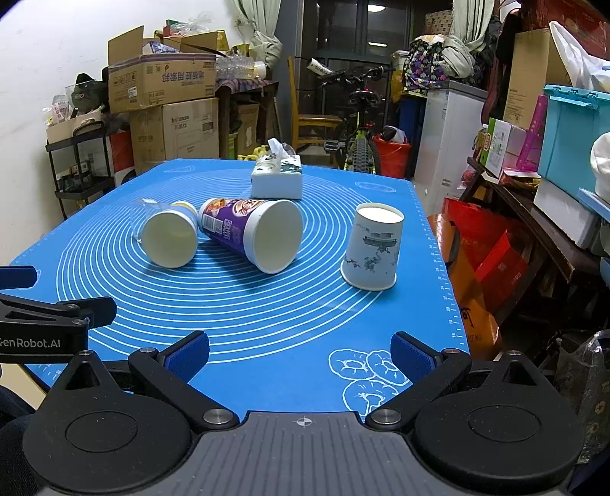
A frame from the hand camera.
what is distance of the blue mat seen at (266,324) to the camera
Measure in cm. Tell me briefly. Roughly 25.7 centimeters from the viewpoint.
Tell which is farther away: the tissue box seen at (277,176) or the point seen at (171,233). Tell me briefly. The tissue box is further.
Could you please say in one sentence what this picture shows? A robot gripper faces a blue mat with several cups and a tissue box on it, in a cluttered room.
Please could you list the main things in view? There are cups, a tissue box, a blue mat, a gripper, cardboard boxes, a bicycle, a chair, curtains and bags.
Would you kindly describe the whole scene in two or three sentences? A black gripper with blue pads reaches over a table covered by a blue mat printed with white circles. Some cups, two of them lying on their sides, and a tissue box rest on the mat. Around the table the room is crowded with cardboard boxes, bags, shelves and a bicycle.
